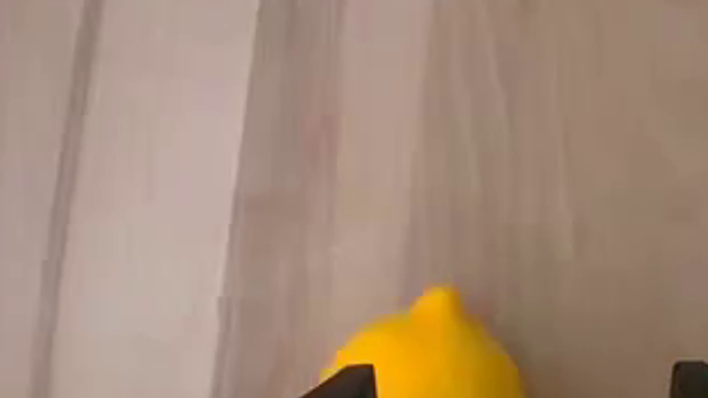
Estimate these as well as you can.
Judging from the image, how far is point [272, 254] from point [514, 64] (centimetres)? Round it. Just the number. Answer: 8
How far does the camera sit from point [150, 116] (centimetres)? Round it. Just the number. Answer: 21
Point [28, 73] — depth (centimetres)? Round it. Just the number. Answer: 21
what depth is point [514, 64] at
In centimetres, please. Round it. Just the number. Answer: 20
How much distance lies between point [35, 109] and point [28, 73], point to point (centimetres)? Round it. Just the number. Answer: 1
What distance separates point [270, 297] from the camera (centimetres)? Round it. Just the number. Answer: 20
